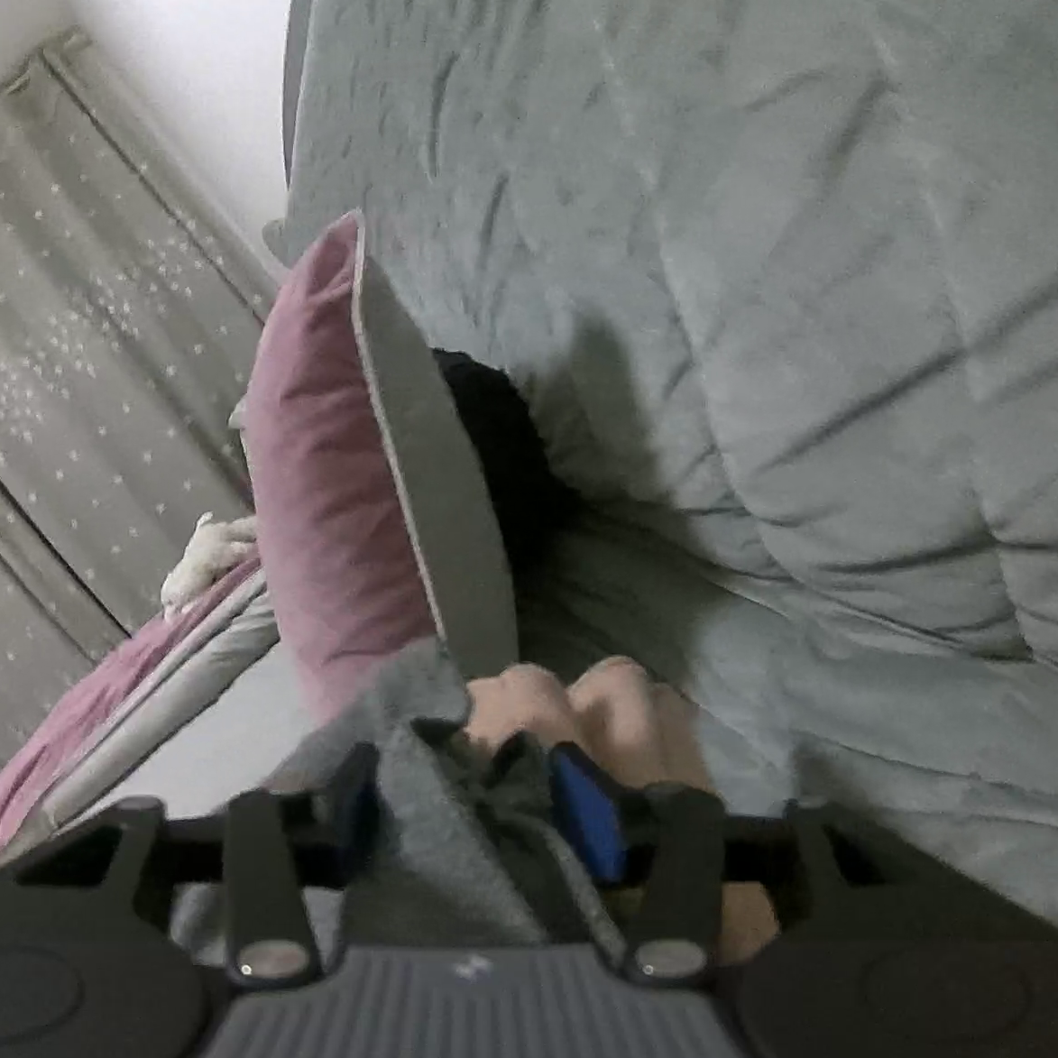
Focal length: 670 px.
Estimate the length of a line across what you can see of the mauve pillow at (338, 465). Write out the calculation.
Physical size ≈ 13.2 cm
Edge pixels: (253, 488), (464, 432)
Size in the image = sqrt((464 - 253)^2 + (488 - 432)^2) = 218 px
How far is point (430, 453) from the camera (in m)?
0.355
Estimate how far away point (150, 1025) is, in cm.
4.4
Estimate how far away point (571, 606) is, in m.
0.532
